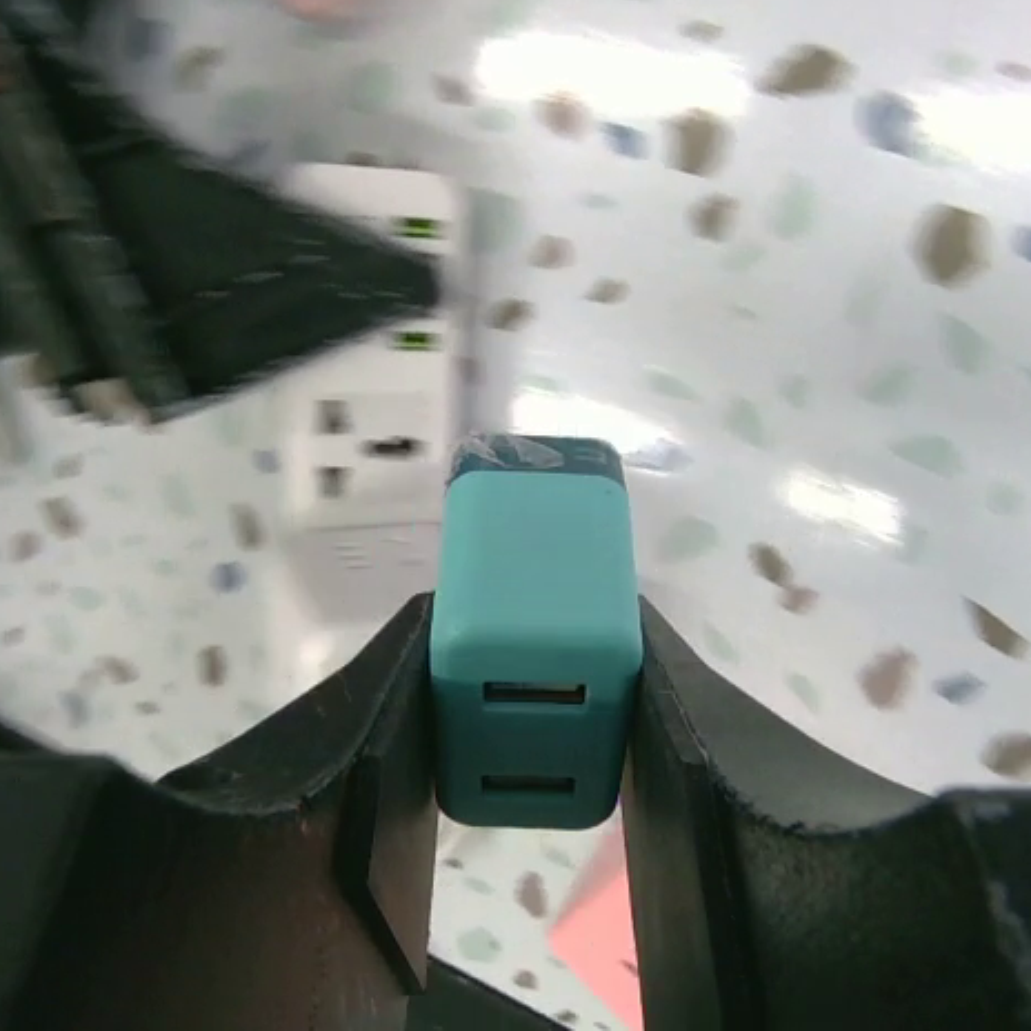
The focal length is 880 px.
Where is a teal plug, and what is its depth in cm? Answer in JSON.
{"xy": [534, 641], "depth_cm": 10.9}
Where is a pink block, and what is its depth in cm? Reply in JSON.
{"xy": [594, 941], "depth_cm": 24.6}
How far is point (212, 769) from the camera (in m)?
0.08
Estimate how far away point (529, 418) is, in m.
0.28
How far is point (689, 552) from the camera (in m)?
0.27
